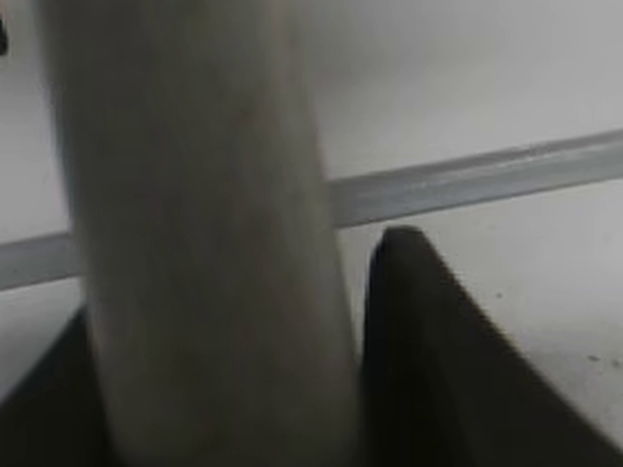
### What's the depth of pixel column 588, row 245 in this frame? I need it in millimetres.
About 187 millimetres.

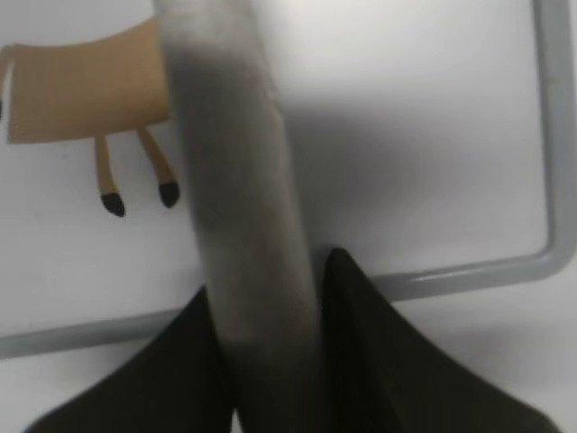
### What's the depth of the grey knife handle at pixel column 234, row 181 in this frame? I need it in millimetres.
About 95 millimetres.

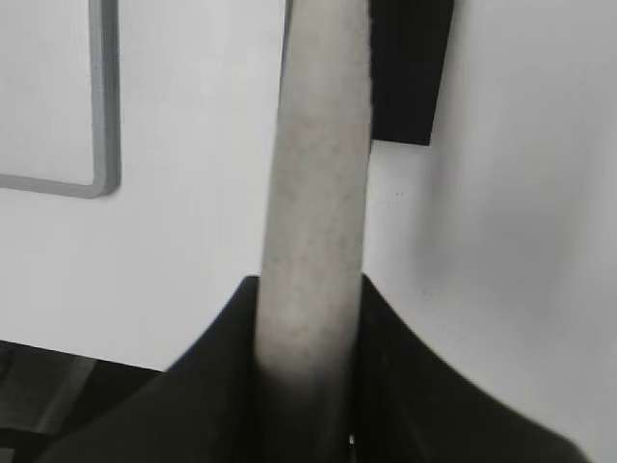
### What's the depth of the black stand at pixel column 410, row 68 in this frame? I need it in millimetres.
About 229 millimetres.

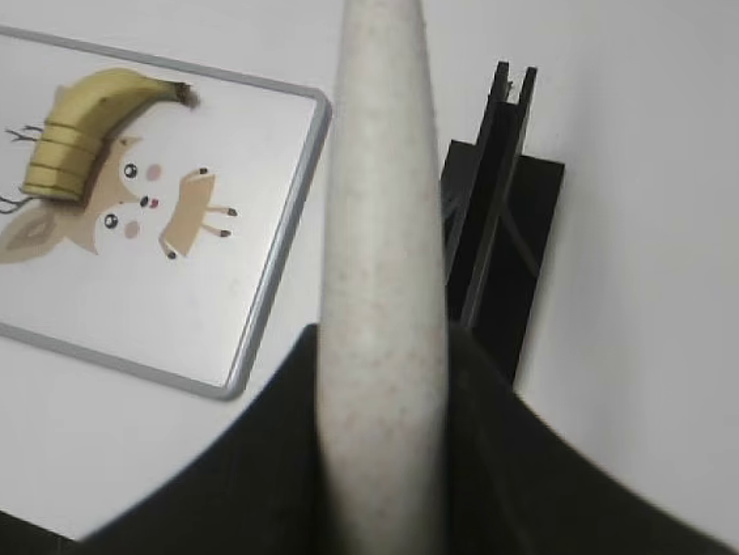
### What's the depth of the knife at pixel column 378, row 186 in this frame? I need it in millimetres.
About 99 millimetres.

